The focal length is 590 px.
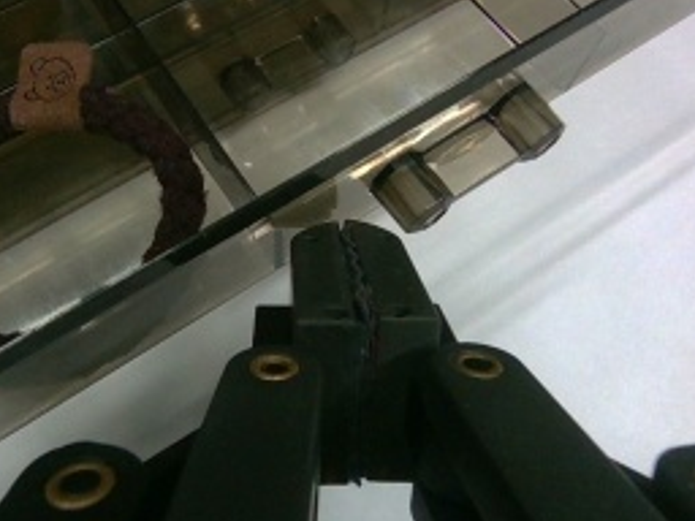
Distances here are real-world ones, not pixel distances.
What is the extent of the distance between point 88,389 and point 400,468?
88 mm

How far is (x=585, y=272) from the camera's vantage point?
0.510 feet

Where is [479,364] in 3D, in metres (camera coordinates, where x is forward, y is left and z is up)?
(0.074, -0.016, -0.013)

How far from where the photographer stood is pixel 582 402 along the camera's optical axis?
144 millimetres

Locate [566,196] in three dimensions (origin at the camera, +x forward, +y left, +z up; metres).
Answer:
(0.163, -0.057, 0.017)

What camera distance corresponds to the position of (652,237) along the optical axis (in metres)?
0.161

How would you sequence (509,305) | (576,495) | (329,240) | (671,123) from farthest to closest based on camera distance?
(671,123) → (509,305) → (329,240) → (576,495)

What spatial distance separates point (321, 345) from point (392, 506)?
0.073 m

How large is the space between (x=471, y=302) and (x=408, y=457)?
76 mm

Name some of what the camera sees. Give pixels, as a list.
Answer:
- small pink square charm [50,88]
- smoky translucent plastic drawer box [158,101]

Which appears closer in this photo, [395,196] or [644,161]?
[395,196]

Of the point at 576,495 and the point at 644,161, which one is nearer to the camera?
the point at 576,495

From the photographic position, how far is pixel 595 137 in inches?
6.70

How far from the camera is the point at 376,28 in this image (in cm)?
17.7

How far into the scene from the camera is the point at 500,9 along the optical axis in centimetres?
18.4

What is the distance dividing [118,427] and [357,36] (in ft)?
0.416

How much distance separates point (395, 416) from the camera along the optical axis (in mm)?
78

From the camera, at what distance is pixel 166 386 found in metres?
0.136
